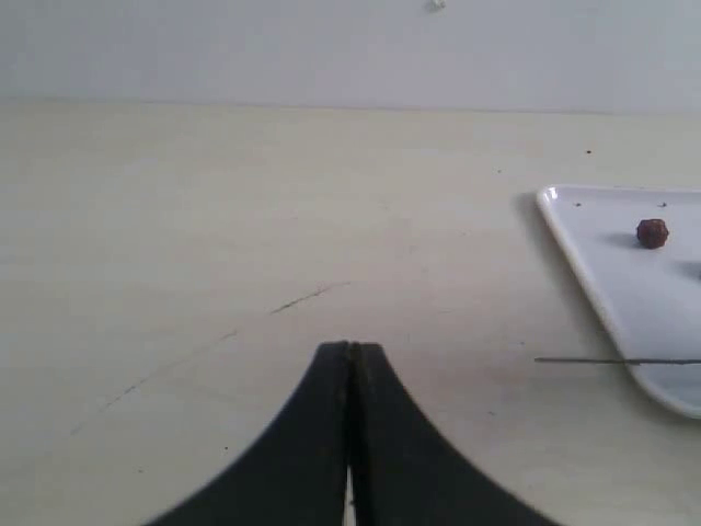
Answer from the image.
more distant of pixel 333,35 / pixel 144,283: Pixel 333,35.
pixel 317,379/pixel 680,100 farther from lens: Pixel 680,100.
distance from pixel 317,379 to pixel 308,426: 0.6 in.
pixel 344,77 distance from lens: 25.6 in.
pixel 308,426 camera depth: 3.2 in.
